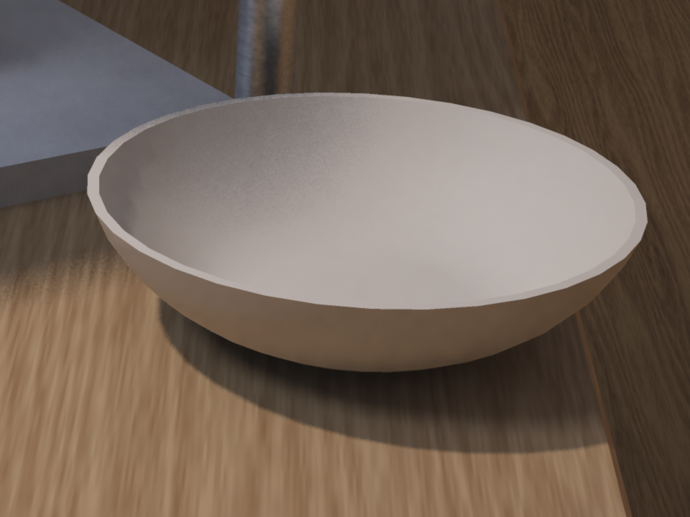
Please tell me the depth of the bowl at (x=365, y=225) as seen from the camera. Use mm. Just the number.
644
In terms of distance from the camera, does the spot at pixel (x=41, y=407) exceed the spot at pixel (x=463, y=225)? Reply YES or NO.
NO
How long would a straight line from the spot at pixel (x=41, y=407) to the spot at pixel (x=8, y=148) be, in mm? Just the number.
139
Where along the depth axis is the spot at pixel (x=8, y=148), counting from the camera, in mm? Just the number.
666
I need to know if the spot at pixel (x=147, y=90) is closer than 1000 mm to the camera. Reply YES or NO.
YES
